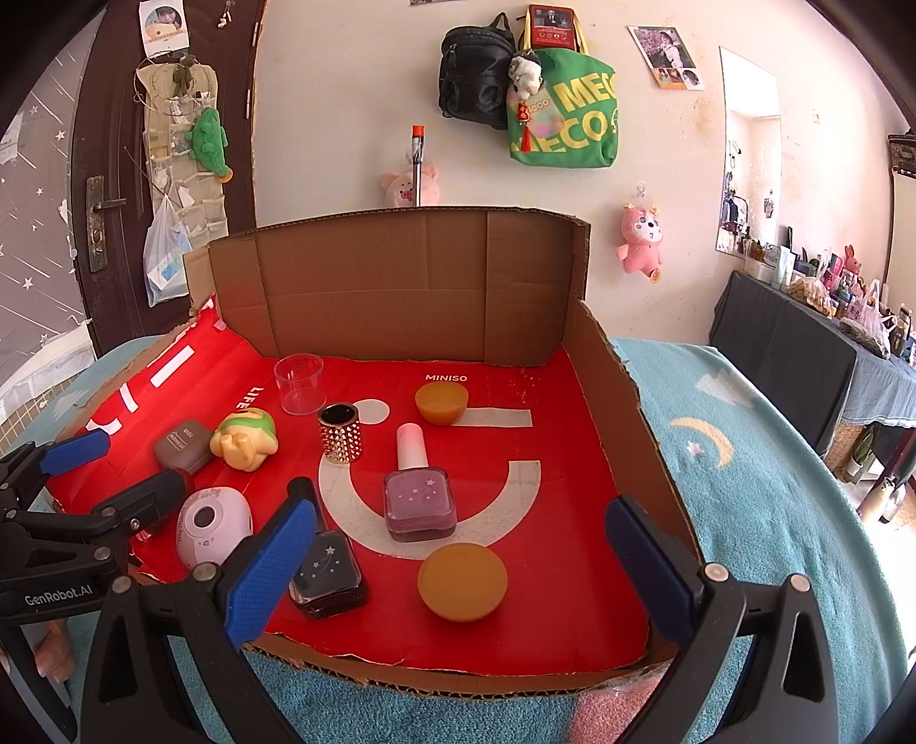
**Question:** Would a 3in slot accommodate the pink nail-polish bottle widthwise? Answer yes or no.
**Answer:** yes

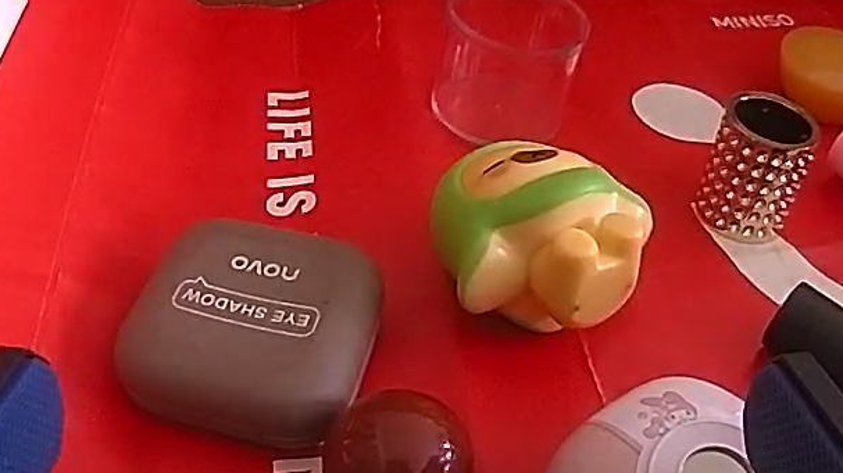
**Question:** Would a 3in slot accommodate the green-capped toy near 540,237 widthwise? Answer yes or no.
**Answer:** yes

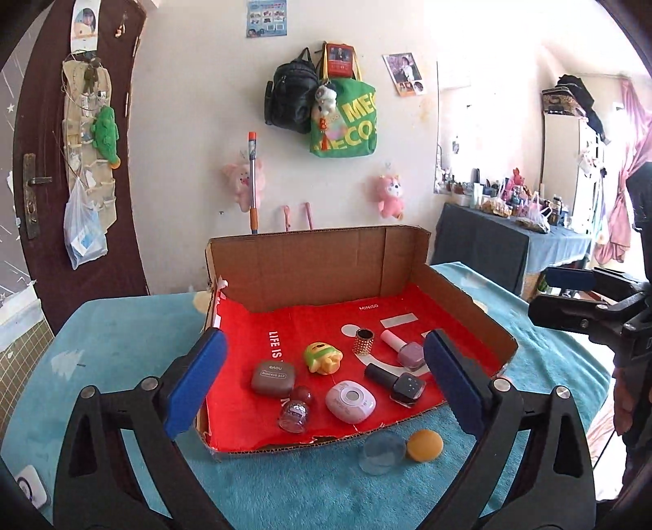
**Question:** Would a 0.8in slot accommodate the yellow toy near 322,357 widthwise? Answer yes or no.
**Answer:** no

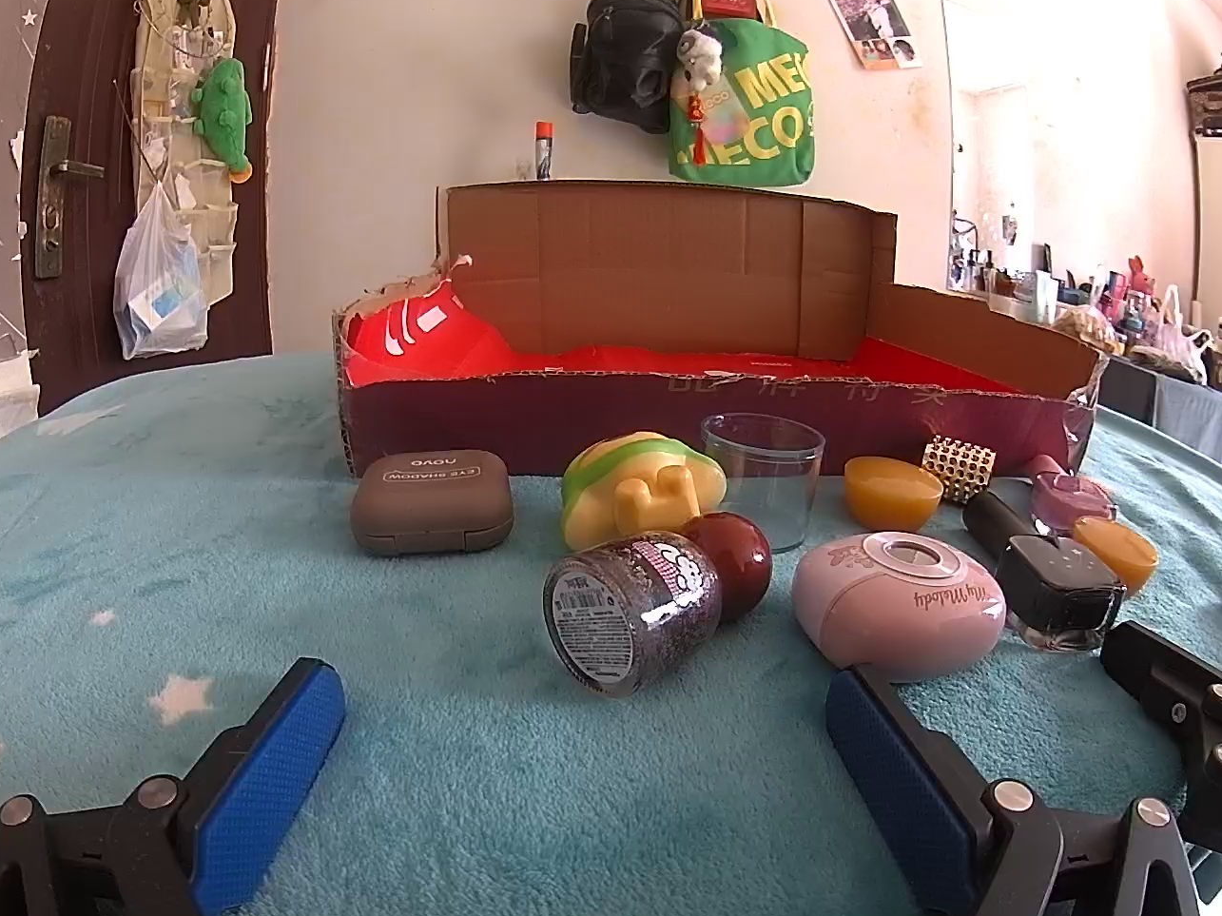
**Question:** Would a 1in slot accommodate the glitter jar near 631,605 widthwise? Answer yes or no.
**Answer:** no

